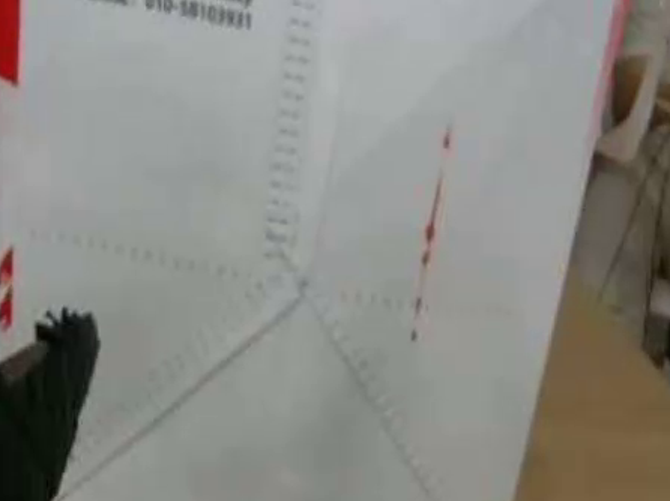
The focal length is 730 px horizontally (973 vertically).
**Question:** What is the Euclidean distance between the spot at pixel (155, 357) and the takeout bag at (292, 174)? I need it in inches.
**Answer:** It's about 2.7 inches.

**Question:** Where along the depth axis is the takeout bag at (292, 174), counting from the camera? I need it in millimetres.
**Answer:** It's roughly 248 millimetres from the lens.

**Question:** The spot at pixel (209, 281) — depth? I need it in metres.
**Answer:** Somewhere near 0.253 metres.

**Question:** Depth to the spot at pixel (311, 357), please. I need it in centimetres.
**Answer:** Roughly 25.9 centimetres.

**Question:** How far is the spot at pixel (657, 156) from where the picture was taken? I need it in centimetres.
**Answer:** I'd say 162.4 centimetres.

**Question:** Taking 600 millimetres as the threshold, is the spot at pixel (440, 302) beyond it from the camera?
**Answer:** no

